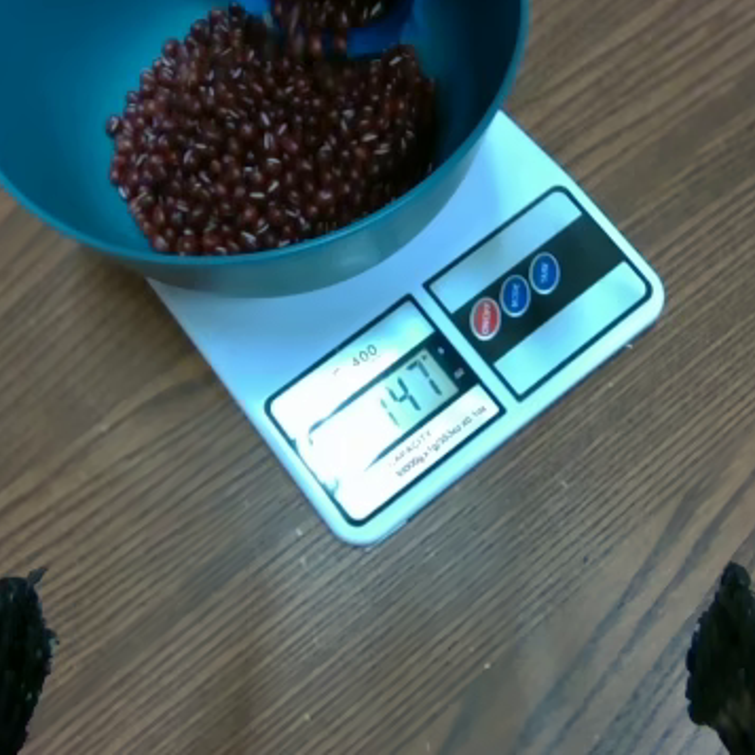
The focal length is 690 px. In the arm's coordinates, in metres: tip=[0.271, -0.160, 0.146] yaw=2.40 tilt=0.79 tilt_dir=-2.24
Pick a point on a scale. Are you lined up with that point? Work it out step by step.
Scale: pixel (388, 371)
Where the gripper would land if lowered straight down: (408, 616)
Offset right in the picture ≈ -0.008 m
Offset up in the picture ≈ 0.084 m
Picture right, in the arm's axes = (cos(yaw), sin(yaw)) = (cos(2.40), sin(2.40)) = (-0.737, 0.675)
Picture up, in the arm's axes = (-sin(yaw), cos(yaw)) = (-0.675, -0.737)
Move = offset right × picture right + offset up × picture up = -0.008 × (-0.737, 0.675) + 0.084 × (-0.675, -0.737) = (-0.051, -0.067) m
New position = tip + move = (0.271, -0.160) + (-0.051, -0.067) = (0.220, -0.227) m
Length of the move = √((-0.051)² + (-0.067)²) = 0.084 m
Lined up (within 0.02 m)? 0.084 ≥ 0.02, so no
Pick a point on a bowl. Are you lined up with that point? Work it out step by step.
Bowl: pixel (53, 53)
Where the gripper would land if lowered straight down: (408, 616)
Offset right in the picture ≈ -0.119 m
Offset up in the picture ≈ 0.180 m
Picture right, in the arm's axes = (cos(yaw), sin(yaw)) = (cos(2.40), sin(2.40)) = (-0.737, 0.675)
Picture up, in the arm's axes = (-sin(yaw), cos(yaw)) = (-0.675, -0.737)
Move = offset right × picture right + offset up × picture up = -0.119 × (-0.737, 0.675) + 0.180 × (-0.675, -0.737) = (-0.034, -0.213) m
New position = tip + move = (0.271, -0.160) + (-0.034, -0.213) = (0.237, -0.373) m
Length of the move = √((-0.034)² + (-0.213)²) = 0.216 m
Lined up (within 0.02 m)? 0.216 ≥ 0.02, so no
